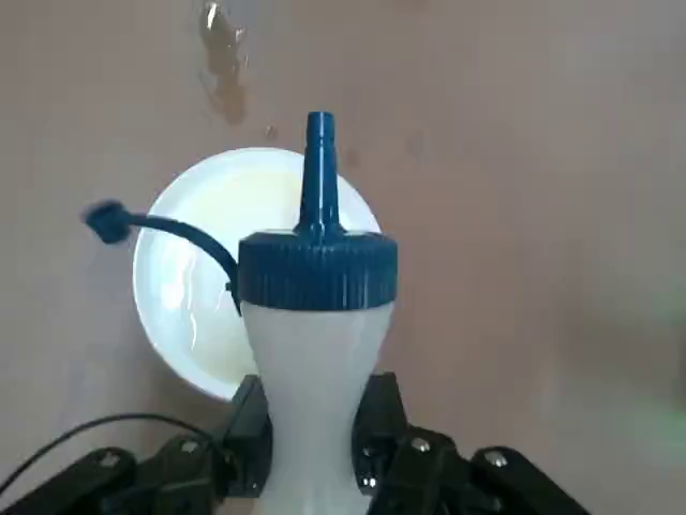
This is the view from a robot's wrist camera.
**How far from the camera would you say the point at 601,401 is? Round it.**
0.43 meters

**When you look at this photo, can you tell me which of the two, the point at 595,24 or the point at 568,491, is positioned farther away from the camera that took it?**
the point at 595,24

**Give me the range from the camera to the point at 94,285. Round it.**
0.27 meters

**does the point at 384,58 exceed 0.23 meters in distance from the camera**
yep

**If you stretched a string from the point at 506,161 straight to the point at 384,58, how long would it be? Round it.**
0.16 meters

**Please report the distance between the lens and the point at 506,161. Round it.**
0.42 meters

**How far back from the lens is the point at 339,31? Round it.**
0.37 meters

